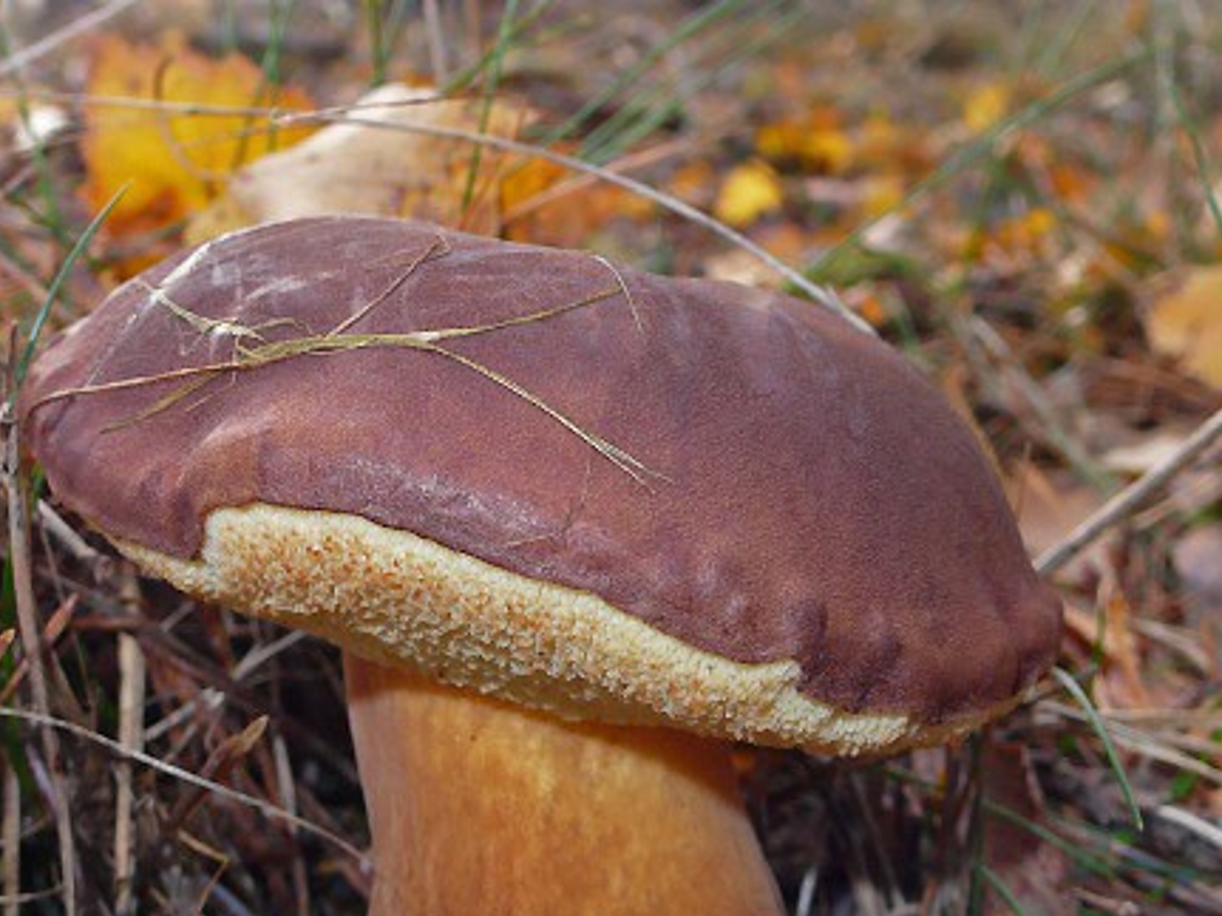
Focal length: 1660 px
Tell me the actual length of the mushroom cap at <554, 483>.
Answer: 9.1 cm
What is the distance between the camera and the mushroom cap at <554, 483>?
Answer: 13.7 cm
